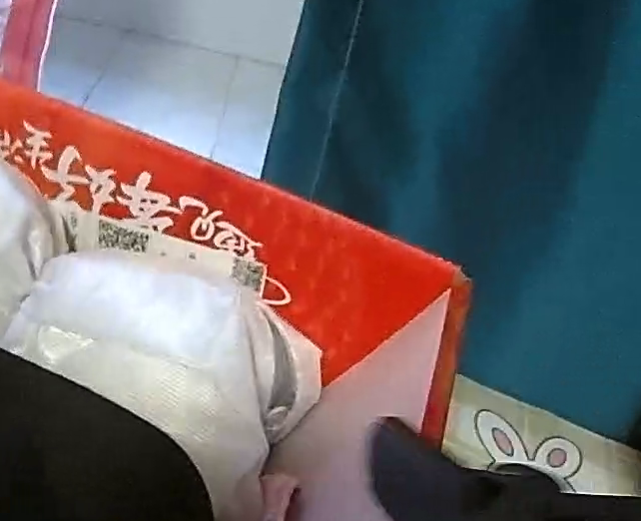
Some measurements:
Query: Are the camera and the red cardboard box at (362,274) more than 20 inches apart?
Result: No
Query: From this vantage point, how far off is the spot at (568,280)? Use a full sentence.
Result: Along the camera's viewing axis, the spot at (568,280) is 15.9 inches out.
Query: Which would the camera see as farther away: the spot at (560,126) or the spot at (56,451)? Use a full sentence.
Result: Of the spot at (560,126) and the spot at (56,451), the one farther from the camera is the spot at (560,126).
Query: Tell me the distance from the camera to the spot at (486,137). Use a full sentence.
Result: The spot at (486,137) has a depth from the camera of 15.2 inches.
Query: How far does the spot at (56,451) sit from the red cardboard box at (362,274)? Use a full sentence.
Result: The estimated distance from the spot at (56,451) to the red cardboard box at (362,274) is 5.5 inches.
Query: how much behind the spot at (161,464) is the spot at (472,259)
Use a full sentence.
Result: The front-to-back separation from the spot at (161,464) back to the spot at (472,259) is 9.2 inches.
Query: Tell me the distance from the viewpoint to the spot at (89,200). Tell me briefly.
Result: The depth of the spot at (89,200) is 12.0 inches.
